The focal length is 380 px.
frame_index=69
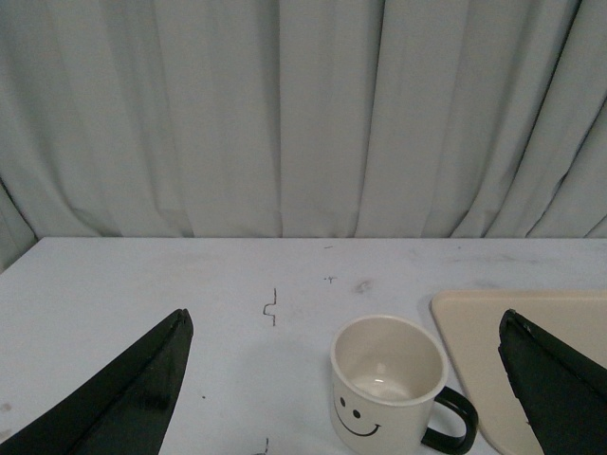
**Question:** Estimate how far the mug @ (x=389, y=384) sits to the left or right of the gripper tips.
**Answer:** From here, 80 mm right.

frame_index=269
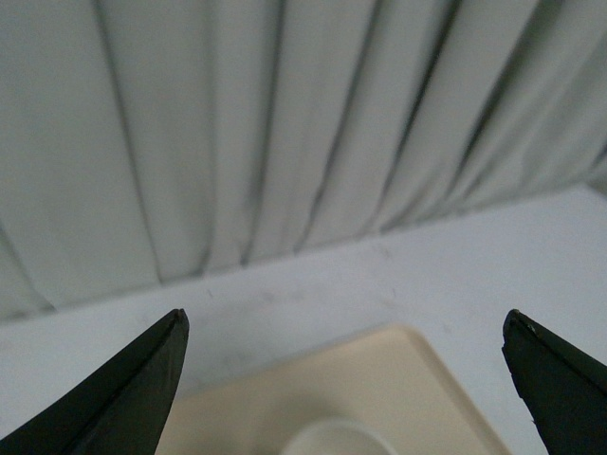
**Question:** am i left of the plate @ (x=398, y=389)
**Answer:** Yes

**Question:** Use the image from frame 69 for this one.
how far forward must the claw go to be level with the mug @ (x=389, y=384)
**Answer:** Roughly 180 mm.

